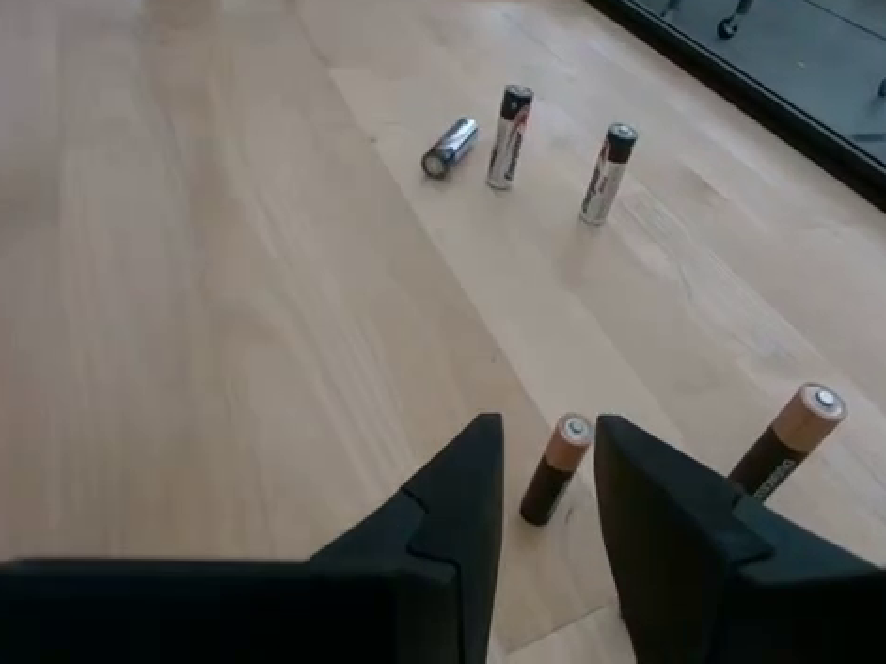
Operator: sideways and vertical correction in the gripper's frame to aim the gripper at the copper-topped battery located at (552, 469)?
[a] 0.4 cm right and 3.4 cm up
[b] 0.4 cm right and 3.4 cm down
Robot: [b] 0.4 cm right and 3.4 cm down
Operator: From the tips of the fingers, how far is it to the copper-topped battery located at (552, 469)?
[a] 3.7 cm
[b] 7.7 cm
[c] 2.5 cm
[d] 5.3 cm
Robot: [d] 5.3 cm
